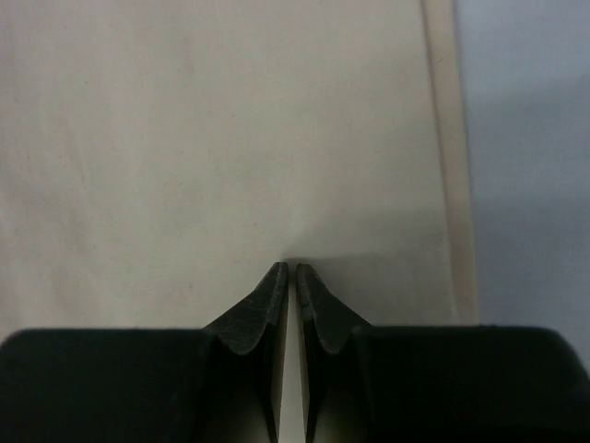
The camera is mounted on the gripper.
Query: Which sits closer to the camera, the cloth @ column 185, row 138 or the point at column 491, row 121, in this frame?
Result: Of the cloth @ column 185, row 138 and the point at column 491, row 121, the shallower in depth is the point at column 491, row 121.
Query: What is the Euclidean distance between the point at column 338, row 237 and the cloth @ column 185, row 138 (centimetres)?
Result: The distance separating the point at column 338, row 237 and the cloth @ column 185, row 138 is roughly 7 centimetres.
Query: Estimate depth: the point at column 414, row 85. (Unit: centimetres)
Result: From the viewpoint of this photo, the point at column 414, row 85 is 12 centimetres away.
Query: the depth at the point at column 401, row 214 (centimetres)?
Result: The camera is separated from the point at column 401, row 214 by 13 centimetres.
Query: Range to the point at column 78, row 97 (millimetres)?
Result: The estimated depth of the point at column 78, row 97 from the camera is 161 millimetres.
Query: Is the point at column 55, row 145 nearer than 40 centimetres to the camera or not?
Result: Yes
